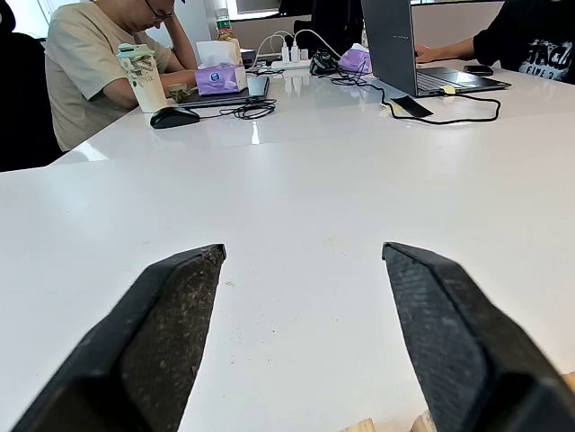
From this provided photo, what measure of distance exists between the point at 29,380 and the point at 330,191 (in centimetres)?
32.5

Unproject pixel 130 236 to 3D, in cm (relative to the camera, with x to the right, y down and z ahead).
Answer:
(-18.5, 0.3, 30.5)

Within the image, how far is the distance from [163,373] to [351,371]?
0.461ft

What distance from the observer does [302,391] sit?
165 mm

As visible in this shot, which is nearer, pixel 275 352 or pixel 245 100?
pixel 275 352

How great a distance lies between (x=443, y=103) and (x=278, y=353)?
673 millimetres

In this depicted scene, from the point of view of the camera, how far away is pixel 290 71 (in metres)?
1.16

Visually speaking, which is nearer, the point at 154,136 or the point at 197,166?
the point at 197,166

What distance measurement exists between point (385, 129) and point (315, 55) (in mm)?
715

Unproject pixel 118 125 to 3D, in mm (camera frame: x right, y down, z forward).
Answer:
(-455, -276, 700)

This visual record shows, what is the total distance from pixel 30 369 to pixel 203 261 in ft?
0.68

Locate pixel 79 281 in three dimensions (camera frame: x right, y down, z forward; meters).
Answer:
(-0.201, 0.044, 0.253)

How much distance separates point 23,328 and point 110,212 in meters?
0.17

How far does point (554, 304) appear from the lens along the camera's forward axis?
201 millimetres

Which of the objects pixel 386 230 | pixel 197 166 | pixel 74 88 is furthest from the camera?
pixel 74 88

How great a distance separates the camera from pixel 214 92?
0.78m

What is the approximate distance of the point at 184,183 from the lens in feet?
1.32

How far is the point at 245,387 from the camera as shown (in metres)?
0.17

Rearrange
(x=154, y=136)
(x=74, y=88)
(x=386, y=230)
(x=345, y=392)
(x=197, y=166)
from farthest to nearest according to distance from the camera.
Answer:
(x=74, y=88) → (x=154, y=136) → (x=197, y=166) → (x=386, y=230) → (x=345, y=392)

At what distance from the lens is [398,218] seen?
0.30 meters

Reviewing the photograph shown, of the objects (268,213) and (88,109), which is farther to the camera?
(88,109)

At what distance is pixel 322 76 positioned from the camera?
40.59 inches

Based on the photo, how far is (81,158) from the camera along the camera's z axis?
518 mm
